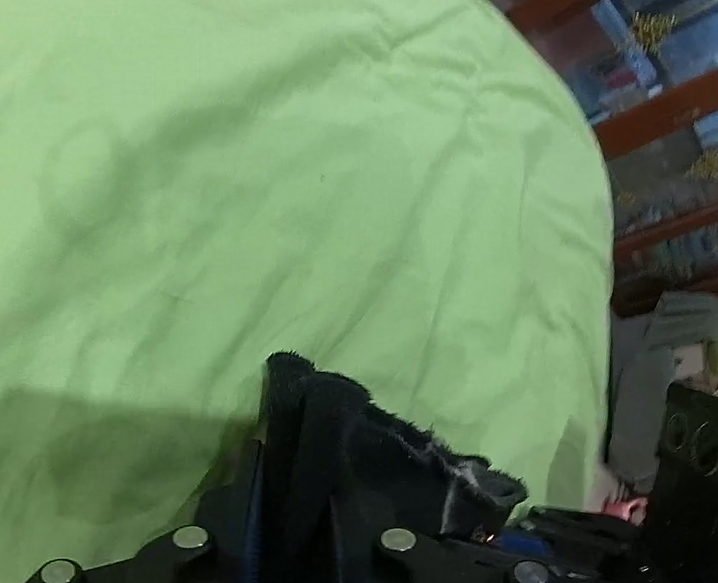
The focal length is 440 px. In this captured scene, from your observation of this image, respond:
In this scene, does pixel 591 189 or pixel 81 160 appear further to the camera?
pixel 591 189

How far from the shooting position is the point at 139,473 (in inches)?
4.28

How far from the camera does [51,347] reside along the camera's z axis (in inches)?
3.87

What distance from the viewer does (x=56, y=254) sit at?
0.338 feet

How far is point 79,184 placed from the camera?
0.11 m

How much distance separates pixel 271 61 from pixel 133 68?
0.06 meters

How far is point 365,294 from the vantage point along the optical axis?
0.566 ft

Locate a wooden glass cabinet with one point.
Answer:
(714,80)

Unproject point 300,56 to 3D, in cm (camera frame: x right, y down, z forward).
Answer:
(-2.3, -10.9, 17.9)

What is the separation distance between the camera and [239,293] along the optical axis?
138mm

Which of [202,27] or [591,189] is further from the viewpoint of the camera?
[591,189]

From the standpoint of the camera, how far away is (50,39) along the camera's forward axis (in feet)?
0.36

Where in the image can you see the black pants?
(339, 434)

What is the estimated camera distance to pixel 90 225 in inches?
4.34

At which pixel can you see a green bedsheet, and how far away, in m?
(92, 151), 0.112 m

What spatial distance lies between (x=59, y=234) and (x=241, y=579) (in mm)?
105

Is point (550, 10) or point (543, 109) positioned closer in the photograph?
point (543, 109)

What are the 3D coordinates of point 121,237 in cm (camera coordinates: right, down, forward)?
(-7.0, -1.8, 11.6)

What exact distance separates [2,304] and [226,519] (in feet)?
0.28

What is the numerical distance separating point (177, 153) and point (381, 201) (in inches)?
3.49
